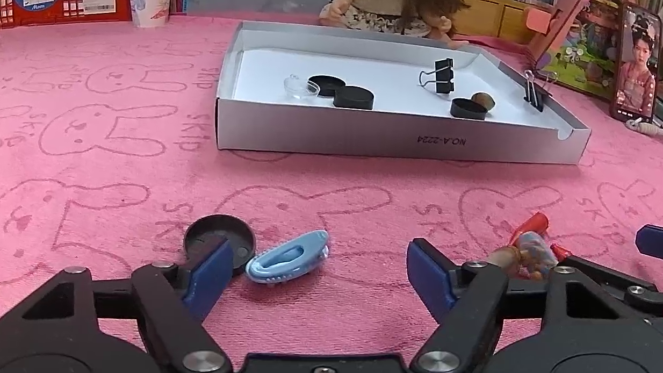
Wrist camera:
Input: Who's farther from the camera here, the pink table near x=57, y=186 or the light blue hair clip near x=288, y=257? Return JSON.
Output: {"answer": "pink table"}
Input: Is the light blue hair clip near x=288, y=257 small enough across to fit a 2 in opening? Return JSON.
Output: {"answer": true}
